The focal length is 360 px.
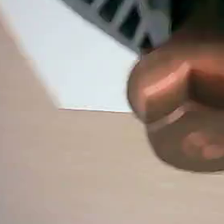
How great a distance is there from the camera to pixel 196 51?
3.25 inches

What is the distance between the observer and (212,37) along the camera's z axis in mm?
84

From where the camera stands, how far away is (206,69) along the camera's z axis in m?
0.081

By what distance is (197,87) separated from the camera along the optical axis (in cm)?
8.0

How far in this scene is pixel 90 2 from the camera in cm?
8.0

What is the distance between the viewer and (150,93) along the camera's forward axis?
3.29 inches

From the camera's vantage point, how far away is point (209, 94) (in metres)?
0.079

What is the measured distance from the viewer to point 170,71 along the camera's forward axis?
3.24 inches

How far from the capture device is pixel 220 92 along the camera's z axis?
80 mm
